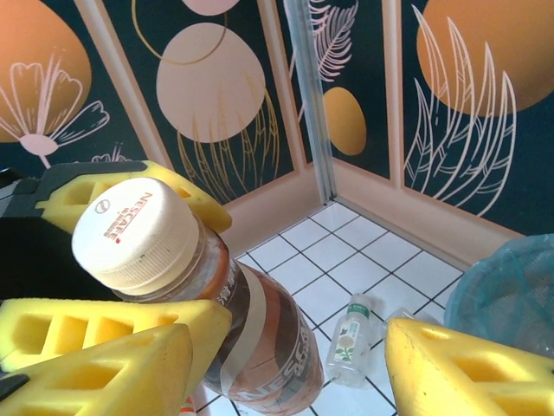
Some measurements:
Subtracting the depth of pixel (484, 289) from that of pixel (386, 211) gives 56 cm.
Straight-line distance, pixel (13, 235) to pixel (391, 335): 13 cm.
The estimated depth of pixel (13, 235) from the camera is 12 cm.
